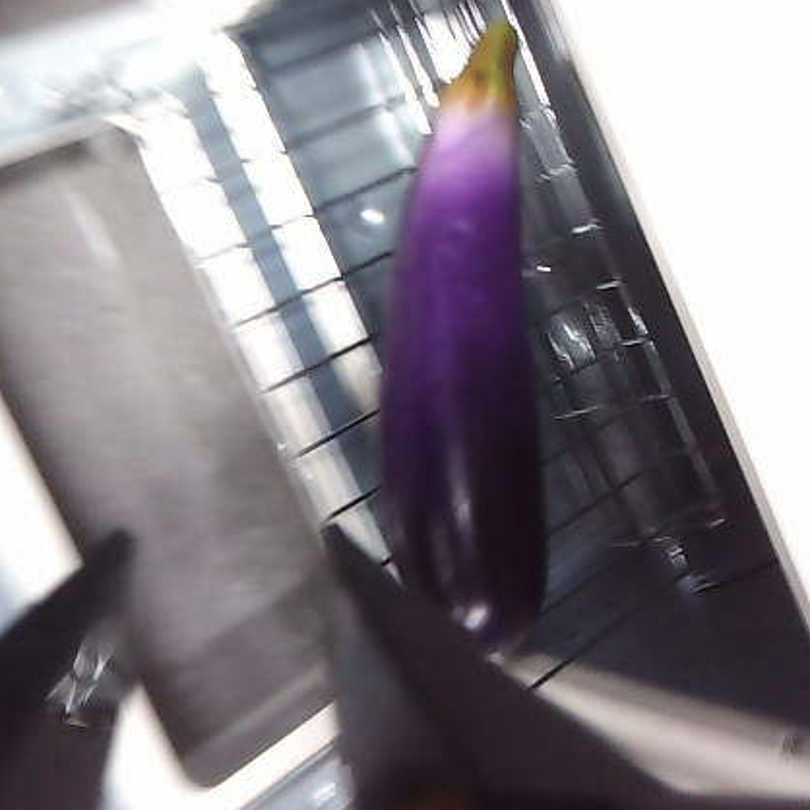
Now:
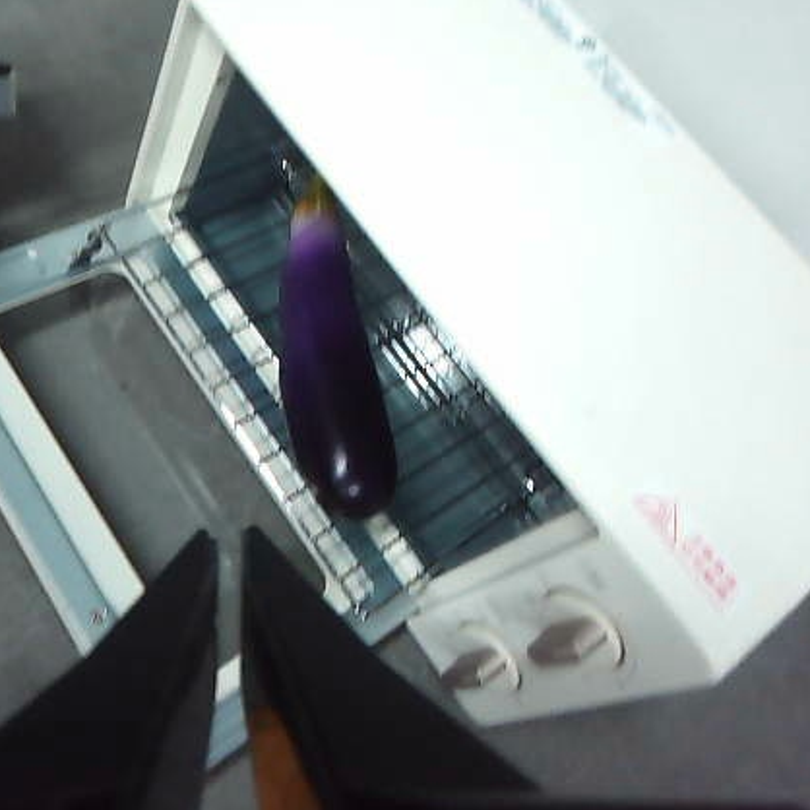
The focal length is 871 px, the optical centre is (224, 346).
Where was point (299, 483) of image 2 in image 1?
[356, 492]
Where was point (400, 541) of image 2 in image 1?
hidden
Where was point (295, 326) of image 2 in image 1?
[424, 329]
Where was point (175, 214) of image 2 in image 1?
[234, 40]
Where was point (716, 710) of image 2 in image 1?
hidden
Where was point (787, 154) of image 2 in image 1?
out of view
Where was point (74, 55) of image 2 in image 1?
out of view
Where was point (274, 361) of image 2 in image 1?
[347, 306]
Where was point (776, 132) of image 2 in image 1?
out of view
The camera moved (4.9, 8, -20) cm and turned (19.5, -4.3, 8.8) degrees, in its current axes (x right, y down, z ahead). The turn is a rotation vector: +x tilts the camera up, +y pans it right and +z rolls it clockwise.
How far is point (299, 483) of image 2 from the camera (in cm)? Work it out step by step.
Match in image 1: (356, 492)
Lens distortion: small
Without the rotation = (356, 492) rotated by (-19.5, 4.3, -8.8) degrees = (494, 801)
Parallax in y = 801 - 483 = 318 px
Pixels from centre = 801 - 346 = 455 px
Depth = (focal length * move down - pixels from centre * move ahead) / parallax = (871 * 8 - 455 * (-20)) / 318 = (6968 - (-9100)) / 318 = 16068 / 318 = 50.5 cm
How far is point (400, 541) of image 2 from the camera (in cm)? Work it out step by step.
Match in image 1: hidden, so can't triangulate
Depth: about 45.6 cm
